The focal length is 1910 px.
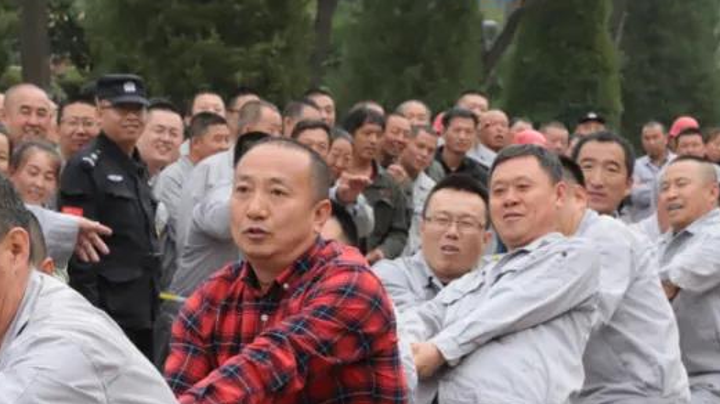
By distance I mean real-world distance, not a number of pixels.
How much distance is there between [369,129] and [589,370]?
402 cm

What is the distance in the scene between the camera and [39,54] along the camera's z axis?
16397mm

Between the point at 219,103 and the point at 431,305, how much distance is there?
5.44 meters

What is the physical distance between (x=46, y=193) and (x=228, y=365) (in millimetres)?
3477

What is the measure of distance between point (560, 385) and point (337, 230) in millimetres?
1172

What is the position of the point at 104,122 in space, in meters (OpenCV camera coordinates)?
(-1.19, -0.37, 8.85)

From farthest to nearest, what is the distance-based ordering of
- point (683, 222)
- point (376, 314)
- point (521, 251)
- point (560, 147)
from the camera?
1. point (560, 147)
2. point (683, 222)
3. point (521, 251)
4. point (376, 314)

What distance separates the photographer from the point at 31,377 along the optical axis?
3502 mm

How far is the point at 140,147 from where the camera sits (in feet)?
33.4

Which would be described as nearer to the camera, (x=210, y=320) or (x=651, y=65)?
(x=210, y=320)

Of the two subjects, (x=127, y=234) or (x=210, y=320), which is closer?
(x=210, y=320)

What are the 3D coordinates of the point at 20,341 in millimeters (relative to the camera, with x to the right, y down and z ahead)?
(-650, 265, 3613)

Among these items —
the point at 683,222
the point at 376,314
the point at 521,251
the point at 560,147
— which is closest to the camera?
the point at 376,314

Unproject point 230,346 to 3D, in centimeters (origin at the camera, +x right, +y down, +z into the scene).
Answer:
(-34, 38, 499)

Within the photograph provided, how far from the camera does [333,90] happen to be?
1000 inches

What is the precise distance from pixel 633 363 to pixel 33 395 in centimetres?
398

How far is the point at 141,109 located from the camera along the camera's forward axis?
889cm

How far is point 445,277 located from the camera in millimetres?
6819

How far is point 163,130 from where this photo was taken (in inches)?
399

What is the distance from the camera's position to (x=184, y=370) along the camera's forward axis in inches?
196

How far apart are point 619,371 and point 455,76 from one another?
16749 mm

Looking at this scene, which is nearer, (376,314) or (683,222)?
(376,314)

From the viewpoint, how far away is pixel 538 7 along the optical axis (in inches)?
1111
